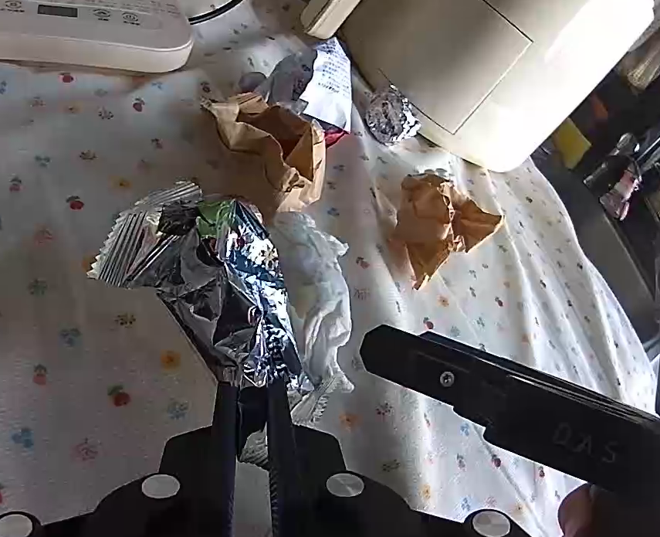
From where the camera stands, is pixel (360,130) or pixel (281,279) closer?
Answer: pixel (281,279)
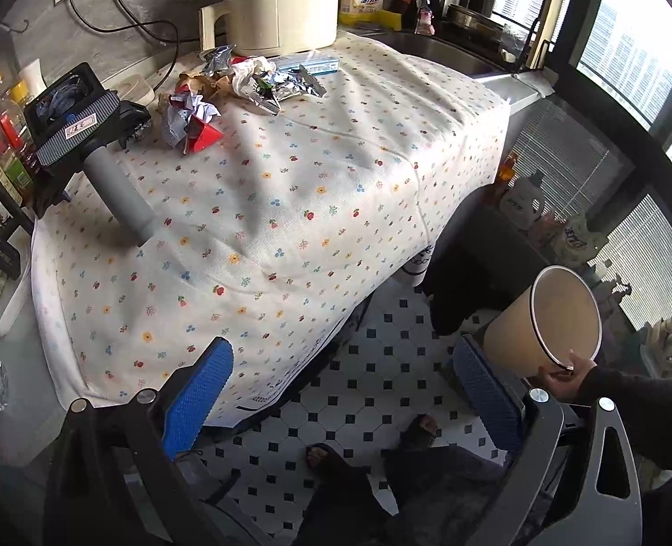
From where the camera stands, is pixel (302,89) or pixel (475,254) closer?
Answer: pixel (302,89)
